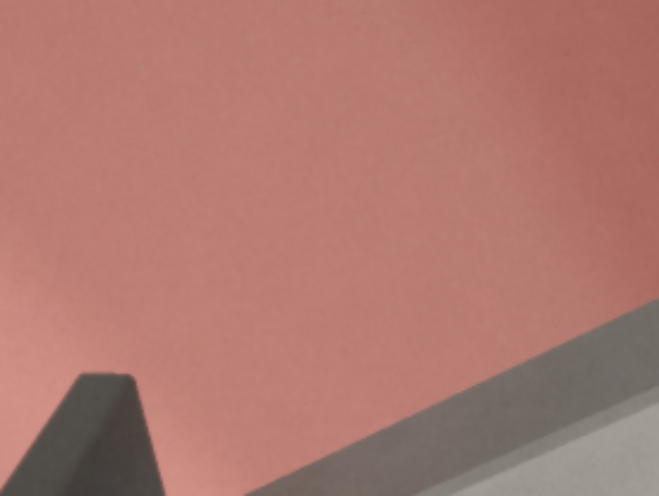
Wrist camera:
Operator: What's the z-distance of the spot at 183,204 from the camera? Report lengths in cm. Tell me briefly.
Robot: Measured from the camera, the spot at 183,204 is 98.6 cm away.
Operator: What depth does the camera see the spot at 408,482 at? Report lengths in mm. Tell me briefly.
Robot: The range from the camera to the spot at 408,482 is 176 mm.
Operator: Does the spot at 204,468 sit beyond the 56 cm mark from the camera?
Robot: yes
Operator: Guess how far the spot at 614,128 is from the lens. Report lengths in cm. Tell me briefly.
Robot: From the viewpoint of this photo, the spot at 614,128 is 87.5 cm away.
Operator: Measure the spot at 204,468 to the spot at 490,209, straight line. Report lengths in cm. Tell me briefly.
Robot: Measured point to point, the spot at 204,468 and the spot at 490,209 are 49.7 cm apart.
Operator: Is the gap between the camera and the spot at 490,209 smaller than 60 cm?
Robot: no
